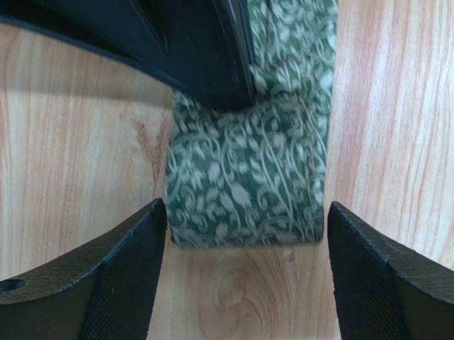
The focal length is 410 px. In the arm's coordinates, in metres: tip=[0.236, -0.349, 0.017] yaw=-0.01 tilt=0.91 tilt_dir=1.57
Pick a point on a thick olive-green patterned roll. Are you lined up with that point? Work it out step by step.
Thick olive-green patterned roll: pixel (246, 162)
Going straight down, the gripper lands at: (245, 213)
Offset right in the image: about 0.000 m
Offset up in the image: about 0.018 m
Image right, in the arm's axes = (cos(yaw), sin(yaw)) = (cos(-0.01), sin(-0.01)) = (1.000, -0.010)
Image up, in the arm's axes = (-sin(yaw), cos(yaw)) = (0.010, 1.000)
Move = offset right * image right + offset up * image up = 0.000 * (1.000, -0.010) + 0.018 * (0.010, 1.000) = (0.000, 0.018) m
Goal = tip + move = (0.236, -0.349) + (0.000, 0.018) = (0.236, -0.331) m
Distance to move = sqrt(0.000^2 + 0.018^2) = 0.018 m
Lined up (within 0.02 m)? 0.018 < 0.02, so yes
